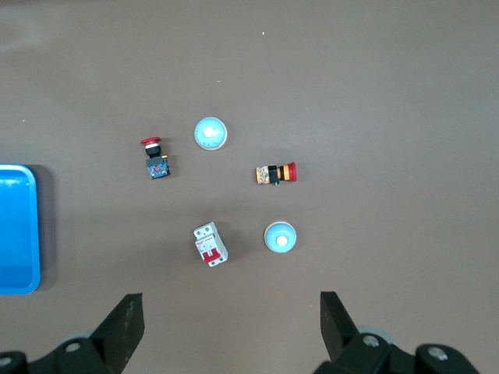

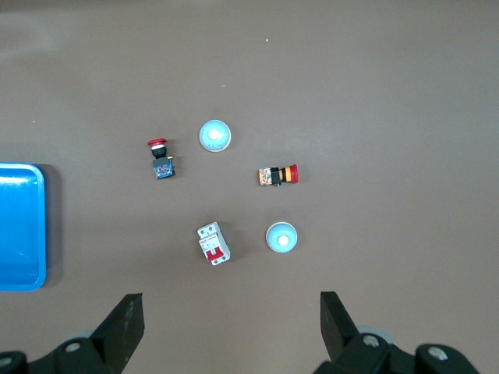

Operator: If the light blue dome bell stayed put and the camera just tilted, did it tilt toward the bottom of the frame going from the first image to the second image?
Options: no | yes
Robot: yes
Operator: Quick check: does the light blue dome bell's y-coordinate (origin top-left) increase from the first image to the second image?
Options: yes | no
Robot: no
